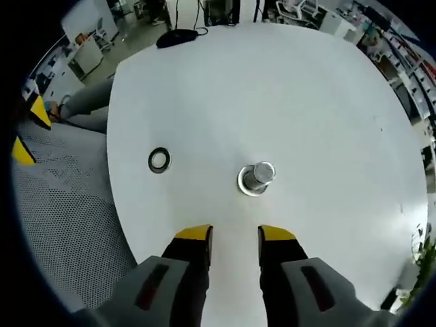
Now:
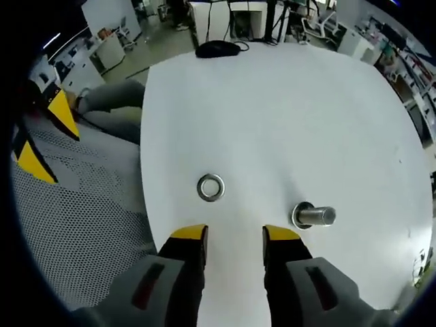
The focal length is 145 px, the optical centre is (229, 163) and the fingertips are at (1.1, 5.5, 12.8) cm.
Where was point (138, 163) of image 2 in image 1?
[105, 152]
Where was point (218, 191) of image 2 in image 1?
[165, 162]
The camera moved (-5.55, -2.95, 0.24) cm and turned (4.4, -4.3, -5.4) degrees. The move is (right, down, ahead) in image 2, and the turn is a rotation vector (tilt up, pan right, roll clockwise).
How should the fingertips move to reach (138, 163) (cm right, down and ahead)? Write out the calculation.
Same point in image 1: (105, 152)
Lens distortion: too large to triangulate
Depth by eye ≈ 20.4 cm
Right of the camera ≈ -15.0 cm
Down from the camera ≈ 0.1 cm
Offset = (right, down, depth) − fingertips = (-15.0, 0.1, 20.4) − (1.1, 5.5, 12.8) = (-16.1, -5.4, 7.6) cm
Would closing now pinch that exact spot? no
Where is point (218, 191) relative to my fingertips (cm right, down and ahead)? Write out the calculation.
Same point in image 1: (165, 162)
Lens distortion: too large to triangulate
Depth by eye ≈ 18.3 cm
Right of the camera = (x − centre x) × depth ÷ focal length = (218 − 229) × 18.3 ÷ 145 = -1.4 cm
Down from the camera = (y − centre y) × depth ÷ focal length = (191 − 163) × 18.3 ÷ 145 = 3.5 cm
Offset = (right, down, depth) − fingertips = (-1.4, 3.5, 18.3) − (1.1, 5.5, 12.8) = (-2.5, -2.0, 5.5) cm
Would closing now pinch that exact spot? no
